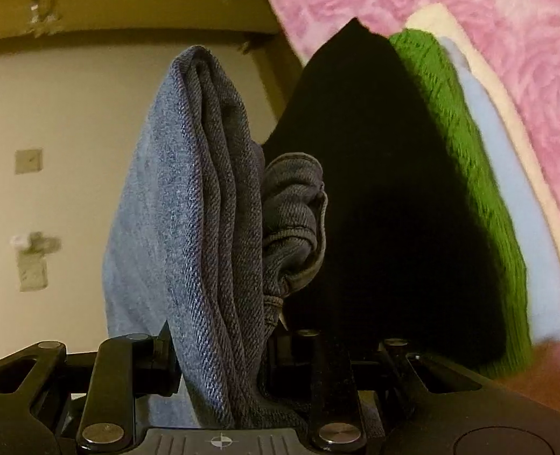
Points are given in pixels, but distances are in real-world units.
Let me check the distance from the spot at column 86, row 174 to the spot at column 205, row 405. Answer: about 1268mm
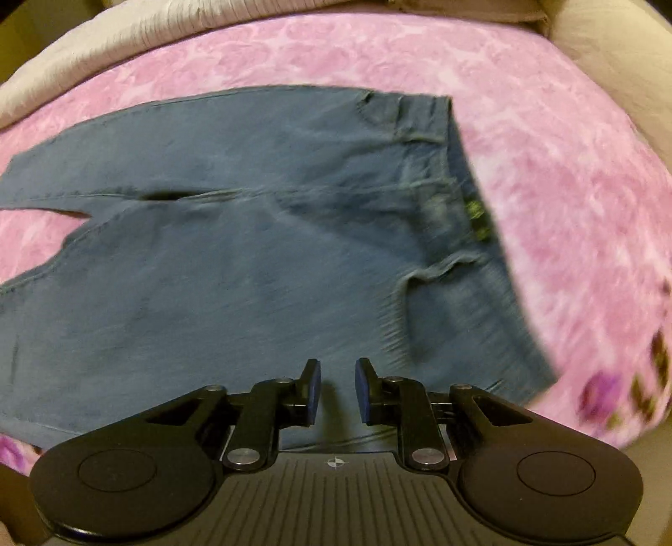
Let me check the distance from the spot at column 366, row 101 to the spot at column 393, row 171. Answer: about 137mm
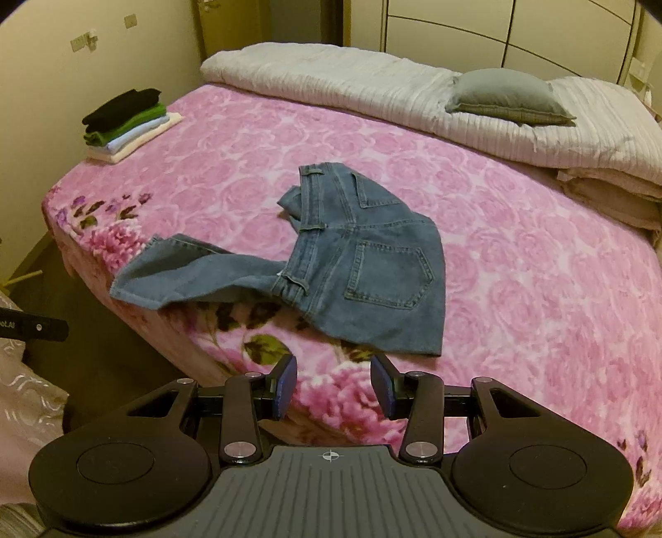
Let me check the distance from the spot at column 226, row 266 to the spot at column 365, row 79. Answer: about 859mm
